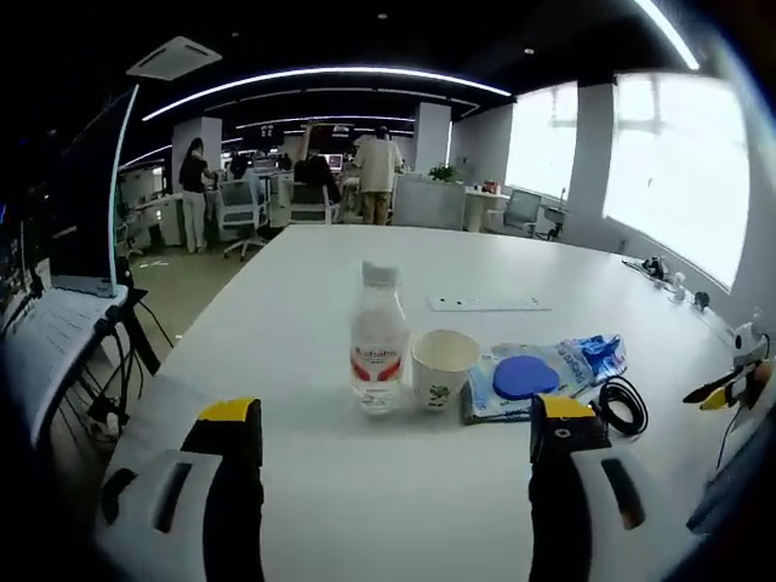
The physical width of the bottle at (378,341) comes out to five centimetres.
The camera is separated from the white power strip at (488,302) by fifty-one centimetres.
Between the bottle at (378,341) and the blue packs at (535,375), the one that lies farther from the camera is the blue packs.
